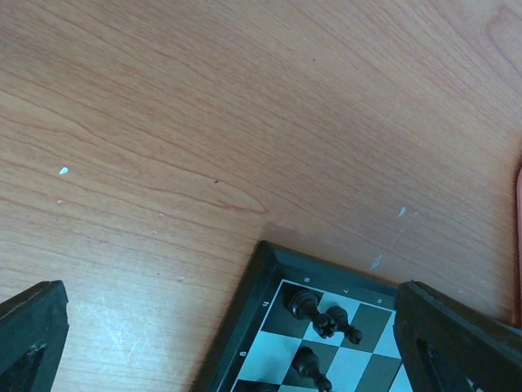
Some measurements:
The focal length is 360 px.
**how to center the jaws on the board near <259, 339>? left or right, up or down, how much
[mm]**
right: 17 / down: 99

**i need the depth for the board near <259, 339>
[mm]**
202

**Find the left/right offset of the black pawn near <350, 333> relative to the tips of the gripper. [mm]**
right: 69

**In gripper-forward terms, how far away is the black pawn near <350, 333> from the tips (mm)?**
75

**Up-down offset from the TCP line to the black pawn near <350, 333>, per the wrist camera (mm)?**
down: 96

